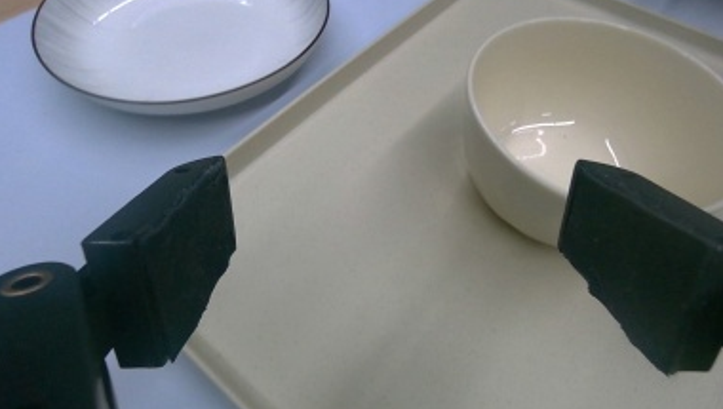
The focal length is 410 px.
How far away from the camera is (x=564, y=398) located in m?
0.170

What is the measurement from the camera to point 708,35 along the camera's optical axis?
29.3 cm

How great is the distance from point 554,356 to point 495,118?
131mm

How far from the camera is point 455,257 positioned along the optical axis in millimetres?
205

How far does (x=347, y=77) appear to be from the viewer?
0.266 m

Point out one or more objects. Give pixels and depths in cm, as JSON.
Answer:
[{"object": "bowl", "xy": [613, 126], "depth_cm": 22.7}]

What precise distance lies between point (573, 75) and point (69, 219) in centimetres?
27.8

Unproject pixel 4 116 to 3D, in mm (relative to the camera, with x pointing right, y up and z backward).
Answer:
(-216, 53, -252)

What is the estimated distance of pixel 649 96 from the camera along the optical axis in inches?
8.21

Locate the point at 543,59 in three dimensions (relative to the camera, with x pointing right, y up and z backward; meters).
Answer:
(0.098, 0.078, -0.219)

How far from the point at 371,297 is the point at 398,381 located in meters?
0.038

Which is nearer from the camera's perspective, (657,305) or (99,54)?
(657,305)

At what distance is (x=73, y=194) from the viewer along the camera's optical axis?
0.730 ft

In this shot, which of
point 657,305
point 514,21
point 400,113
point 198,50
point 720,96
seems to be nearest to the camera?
point 657,305

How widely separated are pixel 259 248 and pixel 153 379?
71mm

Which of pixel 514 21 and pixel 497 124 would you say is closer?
pixel 497 124

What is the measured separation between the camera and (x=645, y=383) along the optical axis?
174 mm

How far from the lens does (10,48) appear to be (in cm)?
28.7
